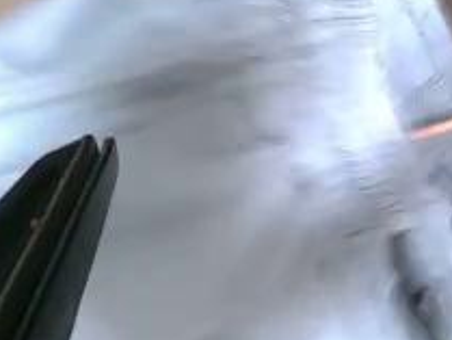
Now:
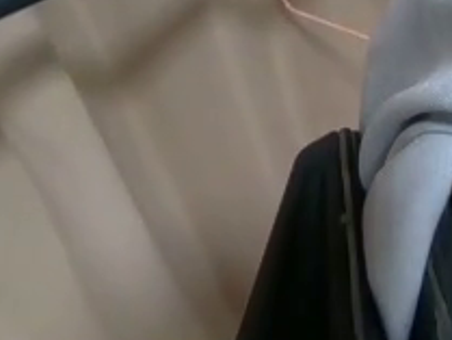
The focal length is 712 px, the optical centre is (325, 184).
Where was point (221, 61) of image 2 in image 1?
out of view
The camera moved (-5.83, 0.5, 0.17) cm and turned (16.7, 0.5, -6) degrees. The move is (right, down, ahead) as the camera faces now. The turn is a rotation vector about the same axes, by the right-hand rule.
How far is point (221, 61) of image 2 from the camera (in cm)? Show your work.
In image 1: out of view, so can't triangulate
Depth by eye: about 68.6 cm
